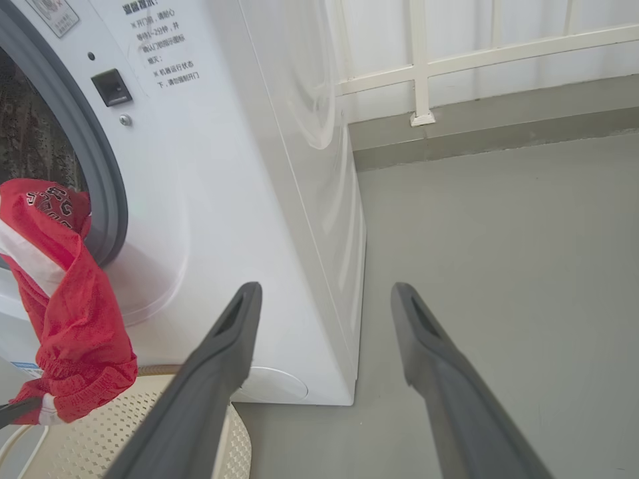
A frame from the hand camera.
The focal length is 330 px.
Estimate the distance that separates the garment seen at column 63, row 312 and the white railing seen at column 423, row 60. Report lengths in cm.
93.4 centimeters
is point column 269, row 386 more distant from the lens than the garment seen at column 63, row 312
yes
Can you tell me whether point column 570, row 30 or point column 322, row 158 is closer to the camera?
point column 322, row 158
Let me know the depth of the white railing seen at column 423, row 60. Report lengths in cm.
85.7 centimeters
How far into the scene is point column 148, row 273, counting from the camera? Report lengths in cm.
33.7 centimeters
What's the depth of point column 436, row 144 in this frame? Report lengths in cm.
90.1 centimeters
Please tell me the depth of point column 533, row 106 as seen from the camera. Report lengths in cm.
90.3 centimeters
Can you measure point column 269, row 386 to point column 148, row 273? Report lengths in cm.
20.6 centimeters
